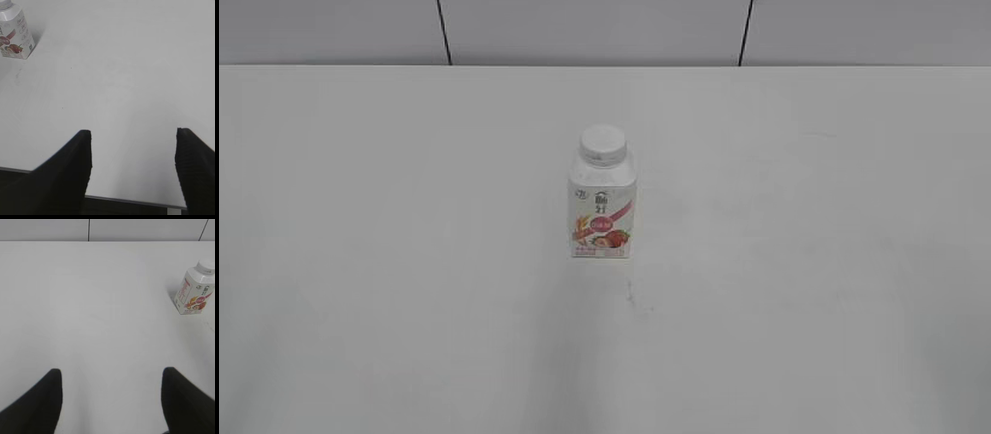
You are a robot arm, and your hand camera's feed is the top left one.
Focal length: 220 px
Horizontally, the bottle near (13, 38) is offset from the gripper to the left.
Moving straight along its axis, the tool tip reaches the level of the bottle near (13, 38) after 30 cm.
